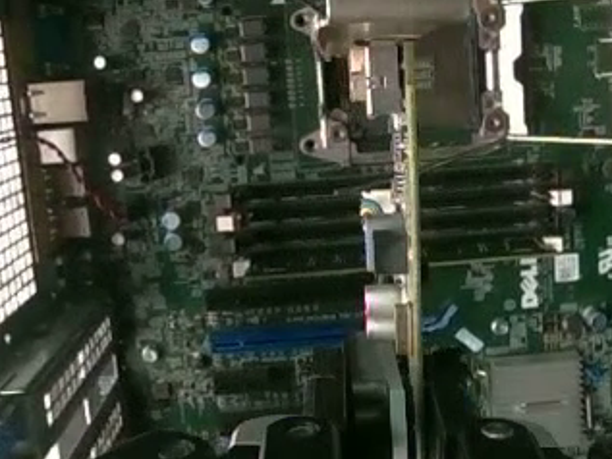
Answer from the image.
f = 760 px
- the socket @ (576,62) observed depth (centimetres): 33
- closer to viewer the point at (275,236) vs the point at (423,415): point at (423,415)
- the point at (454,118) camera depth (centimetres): 34
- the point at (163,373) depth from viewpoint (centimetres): 37
